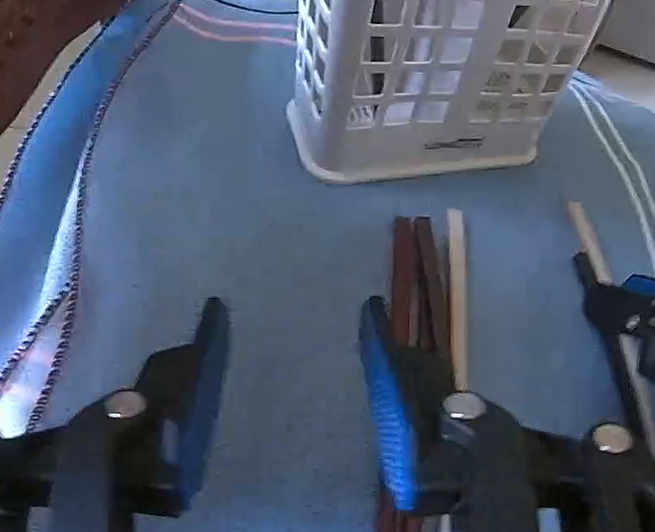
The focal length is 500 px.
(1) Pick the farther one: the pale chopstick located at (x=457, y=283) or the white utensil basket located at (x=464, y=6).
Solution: pale chopstick
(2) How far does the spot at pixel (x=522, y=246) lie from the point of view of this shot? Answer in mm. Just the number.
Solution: 226
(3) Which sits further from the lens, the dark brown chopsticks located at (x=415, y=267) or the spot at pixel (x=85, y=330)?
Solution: dark brown chopsticks located at (x=415, y=267)
